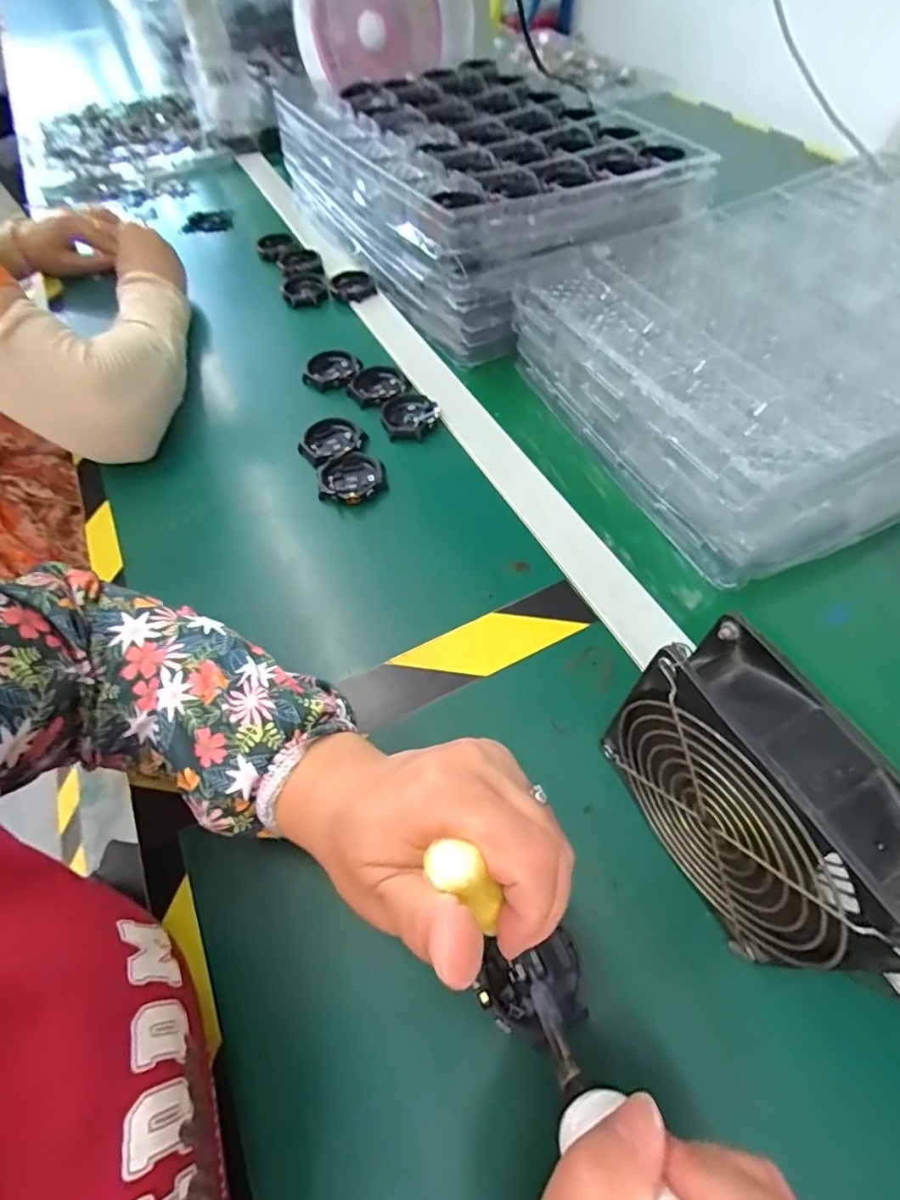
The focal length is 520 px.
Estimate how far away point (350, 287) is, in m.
0.592
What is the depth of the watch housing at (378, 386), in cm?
48.8
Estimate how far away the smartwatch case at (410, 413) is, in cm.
46.6
